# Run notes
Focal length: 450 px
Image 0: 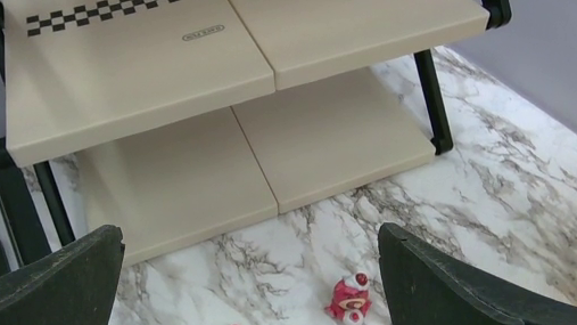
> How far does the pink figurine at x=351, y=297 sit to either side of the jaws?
That's 3.7 inches right.
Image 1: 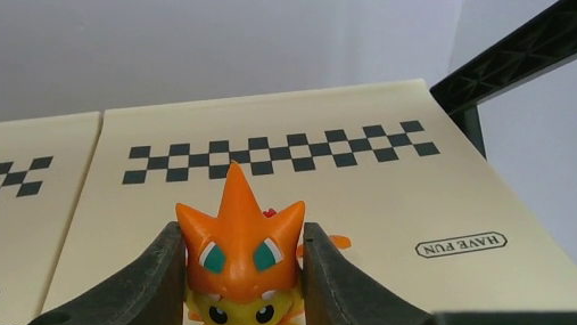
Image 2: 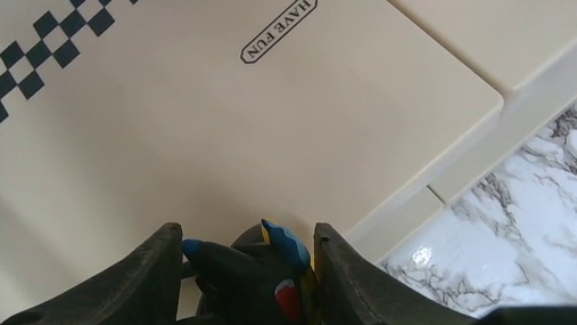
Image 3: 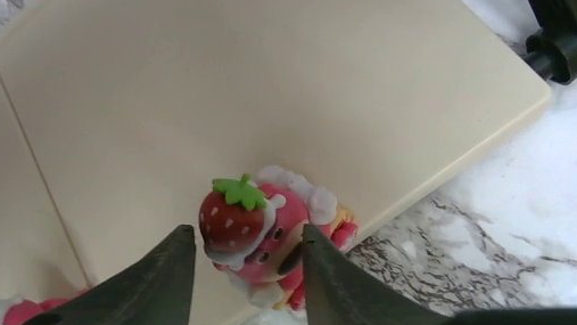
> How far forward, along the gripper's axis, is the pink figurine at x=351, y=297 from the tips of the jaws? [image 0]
Roughly 4.7 inches ahead of the tips.
